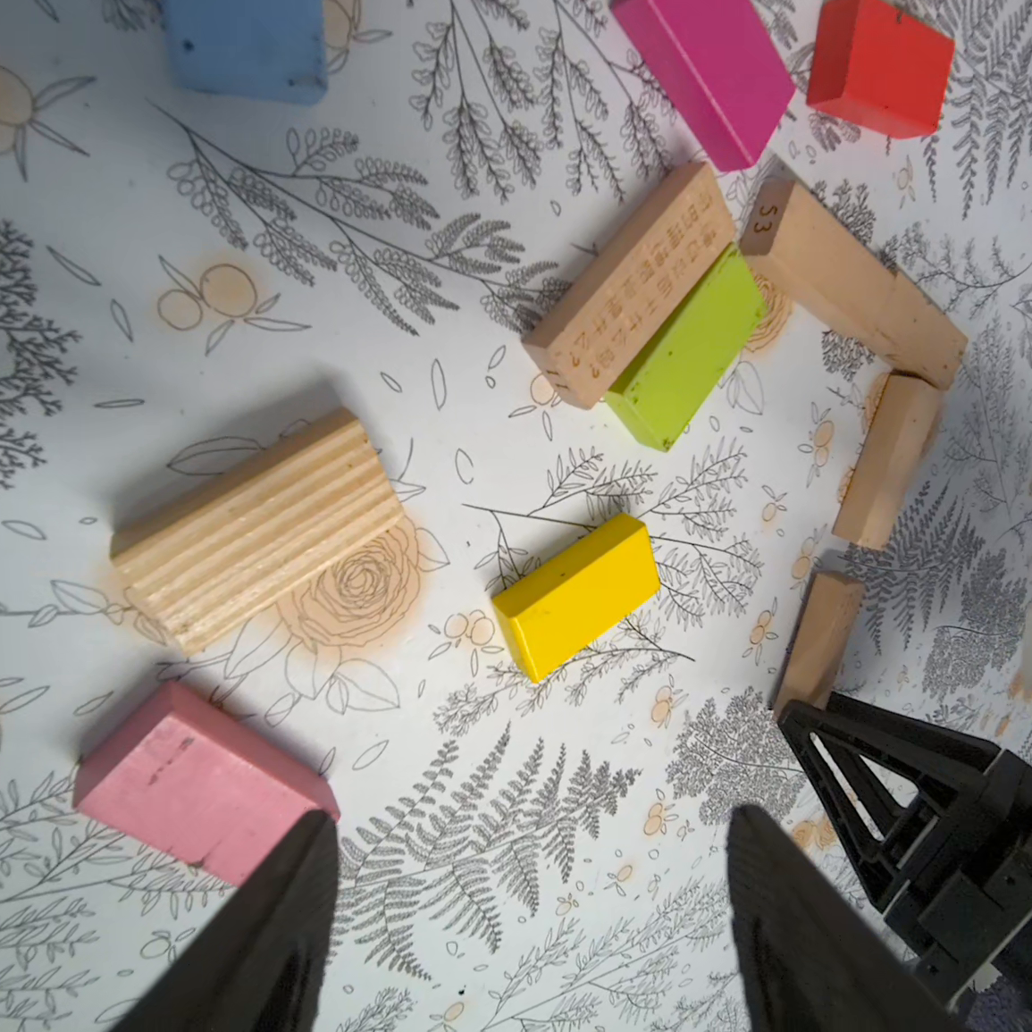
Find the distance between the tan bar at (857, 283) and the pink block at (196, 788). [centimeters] 26.5cm
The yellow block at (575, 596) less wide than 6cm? yes
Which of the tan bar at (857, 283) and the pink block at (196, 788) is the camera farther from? the tan bar
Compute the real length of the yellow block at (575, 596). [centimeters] around 6.0cm
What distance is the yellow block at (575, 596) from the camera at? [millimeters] About 199mm.
